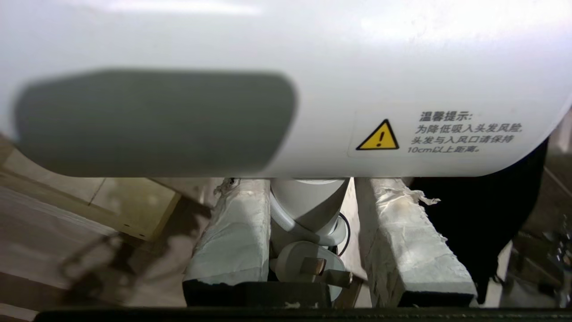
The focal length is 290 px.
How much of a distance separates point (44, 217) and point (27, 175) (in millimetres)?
93

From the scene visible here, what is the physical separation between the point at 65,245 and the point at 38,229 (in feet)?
0.197

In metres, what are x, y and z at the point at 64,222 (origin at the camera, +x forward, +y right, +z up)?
(0.622, -0.485, -0.130)

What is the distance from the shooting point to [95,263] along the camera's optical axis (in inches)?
25.38

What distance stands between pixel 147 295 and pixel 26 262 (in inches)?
9.90

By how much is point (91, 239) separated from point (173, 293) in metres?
0.229

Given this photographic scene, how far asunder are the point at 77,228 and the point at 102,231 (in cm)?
4.8

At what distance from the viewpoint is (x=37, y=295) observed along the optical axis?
58.4 centimetres

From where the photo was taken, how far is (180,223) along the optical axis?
73.7 centimetres

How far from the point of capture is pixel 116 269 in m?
0.663

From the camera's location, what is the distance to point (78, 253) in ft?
2.068

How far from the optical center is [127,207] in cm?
68.6

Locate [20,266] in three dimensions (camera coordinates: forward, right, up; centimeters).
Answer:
(58.6, -54.5, -21.1)

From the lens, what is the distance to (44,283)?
1.979 feet

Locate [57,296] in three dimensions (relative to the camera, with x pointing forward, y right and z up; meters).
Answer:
(0.606, -0.486, -0.282)

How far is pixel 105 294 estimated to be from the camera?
650 millimetres

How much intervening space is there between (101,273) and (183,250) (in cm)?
18.0

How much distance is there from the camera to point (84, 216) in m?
0.638
